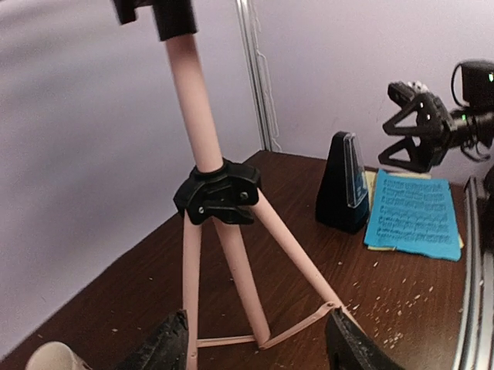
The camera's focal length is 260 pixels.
- Imagine the robot picked up the black metronome at (342, 203) and placed it at the stand leg at (228, 233). Would it have moved the object closer to the camera or farther from the camera?
A) closer
B) farther
- A)
- To narrow the gripper's gap from the stand leg at (228, 233), is a move to the left or to the right needed?
A) left
B) right
- A)
- Does the gripper undershoot the black clamp at (217, 193) with its fingertips when it advances 0.2 m in its pointing direction?
A) No
B) Yes
- A)
